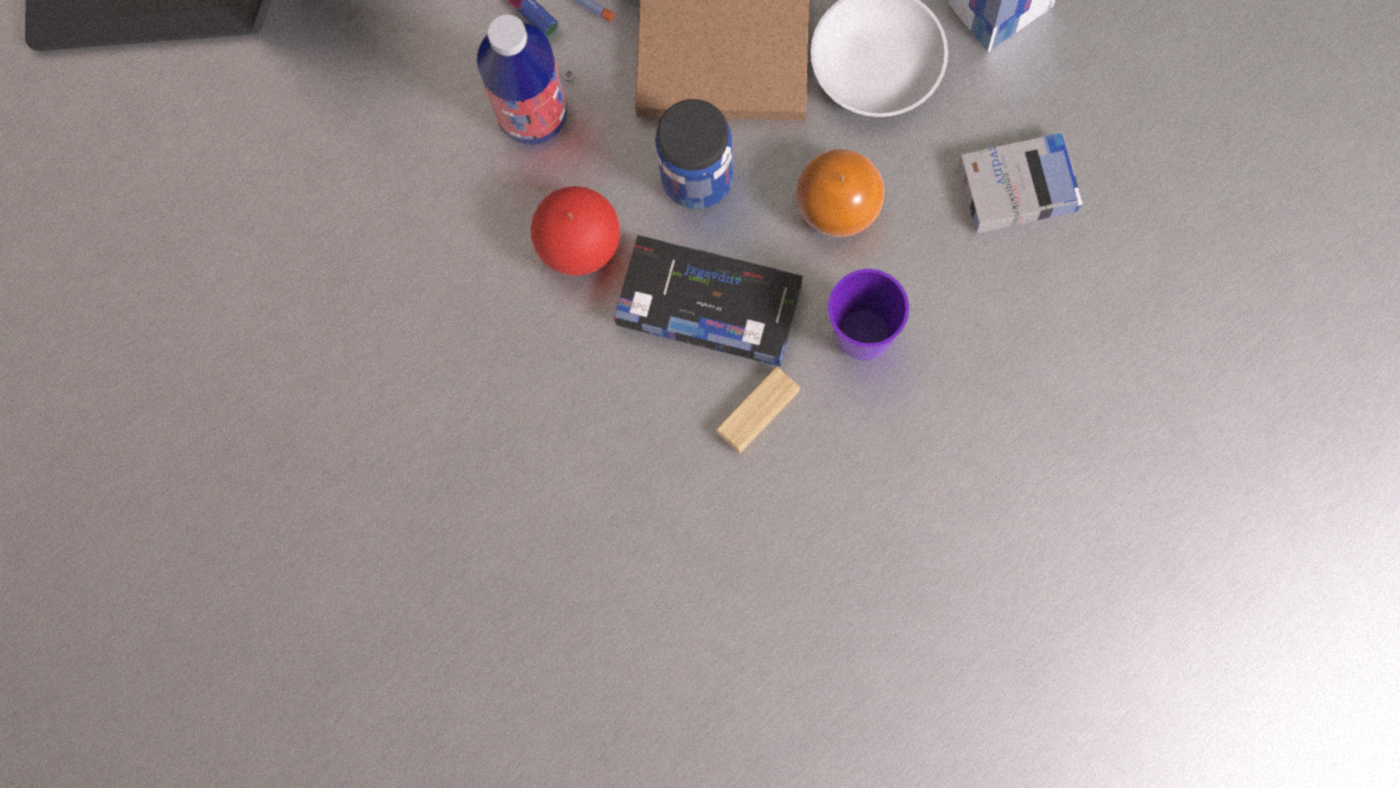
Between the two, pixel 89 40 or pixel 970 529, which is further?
pixel 89 40

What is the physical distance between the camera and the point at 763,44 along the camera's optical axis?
1.80 m

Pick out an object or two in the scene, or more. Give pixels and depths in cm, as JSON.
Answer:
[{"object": "block", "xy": [758, 409], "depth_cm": 173.1}]

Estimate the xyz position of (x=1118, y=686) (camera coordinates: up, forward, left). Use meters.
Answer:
(-0.243, 1.688, -0.348)

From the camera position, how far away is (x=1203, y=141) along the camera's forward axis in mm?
1789

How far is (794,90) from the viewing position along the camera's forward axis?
1788 mm

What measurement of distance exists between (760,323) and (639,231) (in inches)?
5.64

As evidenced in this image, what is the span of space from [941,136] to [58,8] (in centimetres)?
80.6

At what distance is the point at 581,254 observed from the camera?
5.652 feet

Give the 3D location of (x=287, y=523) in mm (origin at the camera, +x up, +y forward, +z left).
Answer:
(-111, 1741, 354)

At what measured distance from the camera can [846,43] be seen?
1.81 metres

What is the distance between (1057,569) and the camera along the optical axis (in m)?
1.71

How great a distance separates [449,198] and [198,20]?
28.5cm

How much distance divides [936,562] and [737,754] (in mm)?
232

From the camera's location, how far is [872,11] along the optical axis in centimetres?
181.4

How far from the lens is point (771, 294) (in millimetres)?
1742
